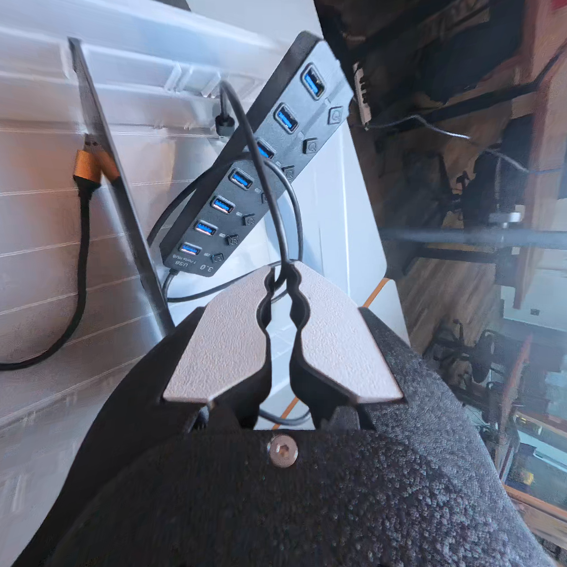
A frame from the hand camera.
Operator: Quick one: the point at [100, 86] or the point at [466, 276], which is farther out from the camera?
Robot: the point at [466, 276]
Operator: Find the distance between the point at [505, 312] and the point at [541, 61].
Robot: 5.62 m
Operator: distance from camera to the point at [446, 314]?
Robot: 2.92 m
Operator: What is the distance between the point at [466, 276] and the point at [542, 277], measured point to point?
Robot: 2.10 m
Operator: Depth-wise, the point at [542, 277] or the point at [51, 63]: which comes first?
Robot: the point at [51, 63]
